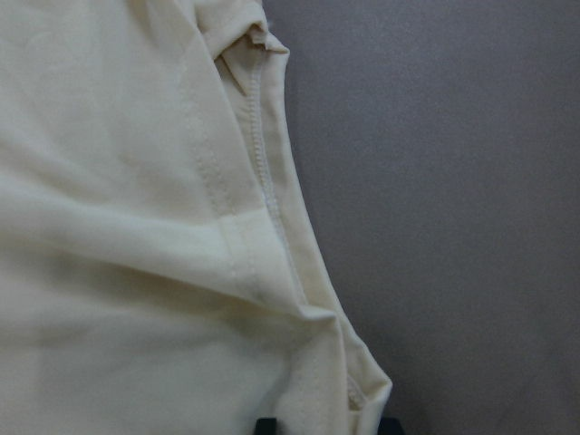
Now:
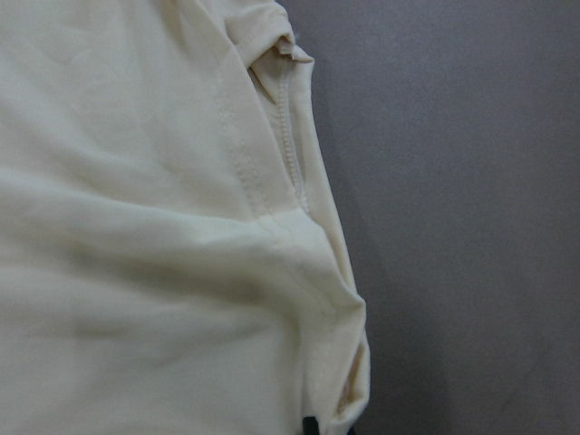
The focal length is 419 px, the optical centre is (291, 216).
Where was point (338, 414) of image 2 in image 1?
out of view
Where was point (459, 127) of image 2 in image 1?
[451, 121]
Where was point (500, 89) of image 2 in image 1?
[494, 81]
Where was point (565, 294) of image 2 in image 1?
[564, 299]
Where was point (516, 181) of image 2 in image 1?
[511, 179]
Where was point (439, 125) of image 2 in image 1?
[430, 119]
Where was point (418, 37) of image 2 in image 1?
[407, 27]
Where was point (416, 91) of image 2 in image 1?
[405, 83]
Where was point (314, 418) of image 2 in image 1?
out of view
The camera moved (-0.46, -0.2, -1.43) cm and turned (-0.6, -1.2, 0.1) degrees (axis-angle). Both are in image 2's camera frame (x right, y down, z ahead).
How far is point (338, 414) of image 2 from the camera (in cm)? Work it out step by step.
Same point in image 1: out of view, so can't triangulate
Depth ≈ 15.3 cm
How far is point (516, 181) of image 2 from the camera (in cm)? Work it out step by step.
Same point in image 1: (511, 179)
Lens distortion: small
Corrected for the turn = (511, 179) rotated by (0.6, 1.2, -0.1) degrees = (522, 174)
Shift in y = 174 - 181 = -7 px, too small to triangulate
Depth ≈ 19.2 cm
